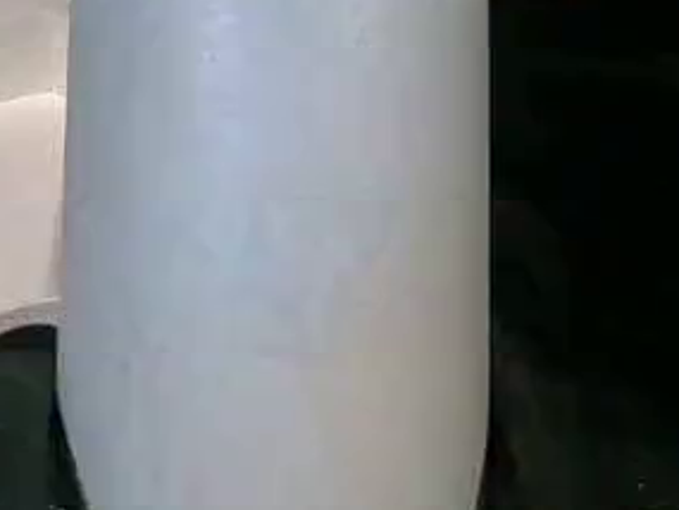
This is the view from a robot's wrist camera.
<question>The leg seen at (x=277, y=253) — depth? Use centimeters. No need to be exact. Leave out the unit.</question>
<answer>8</answer>
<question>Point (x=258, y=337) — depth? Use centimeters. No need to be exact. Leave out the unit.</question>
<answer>8</answer>
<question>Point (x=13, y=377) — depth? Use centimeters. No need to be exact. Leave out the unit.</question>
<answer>8</answer>
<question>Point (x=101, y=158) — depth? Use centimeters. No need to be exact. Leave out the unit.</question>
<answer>8</answer>
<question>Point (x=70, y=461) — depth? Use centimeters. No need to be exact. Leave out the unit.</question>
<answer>8</answer>
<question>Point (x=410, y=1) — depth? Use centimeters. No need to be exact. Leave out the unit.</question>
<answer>9</answer>
